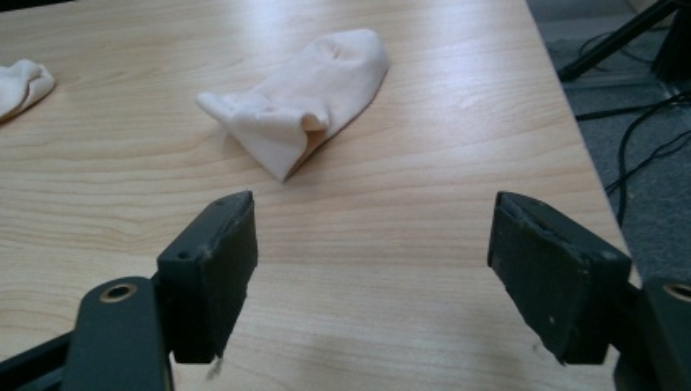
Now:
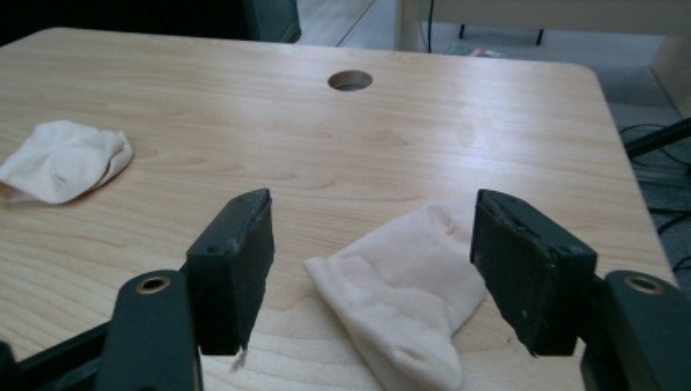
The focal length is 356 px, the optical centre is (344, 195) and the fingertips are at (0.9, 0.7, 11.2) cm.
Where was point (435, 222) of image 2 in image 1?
[322, 49]
